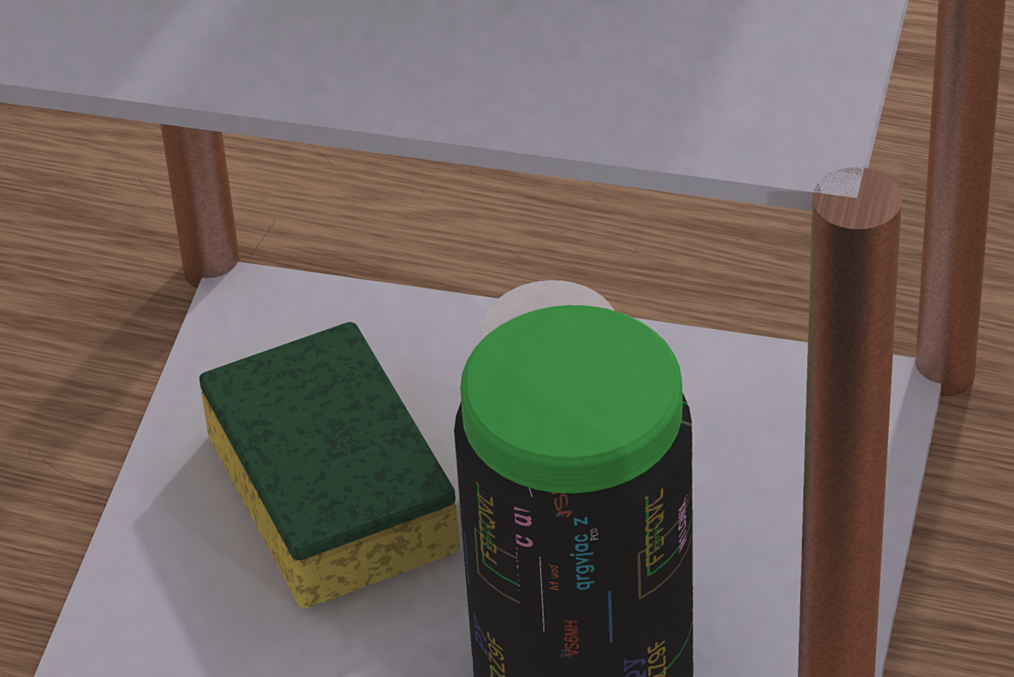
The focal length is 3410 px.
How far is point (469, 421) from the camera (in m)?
0.964
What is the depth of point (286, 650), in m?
1.087
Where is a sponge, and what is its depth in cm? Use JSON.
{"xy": [329, 464], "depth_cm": 110.0}
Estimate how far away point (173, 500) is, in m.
1.133
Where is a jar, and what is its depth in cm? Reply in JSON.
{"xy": [576, 499], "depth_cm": 96.0}
